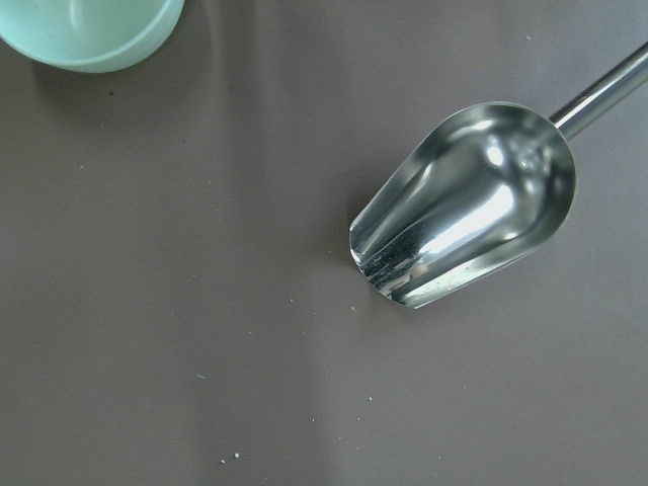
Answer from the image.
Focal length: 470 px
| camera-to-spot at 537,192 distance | 289 millimeters |
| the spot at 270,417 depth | 328 millimeters |
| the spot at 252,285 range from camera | 332 millimeters |
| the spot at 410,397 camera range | 323 millimeters |
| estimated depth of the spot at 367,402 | 325 millimeters |
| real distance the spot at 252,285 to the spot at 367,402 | 114 millimeters |
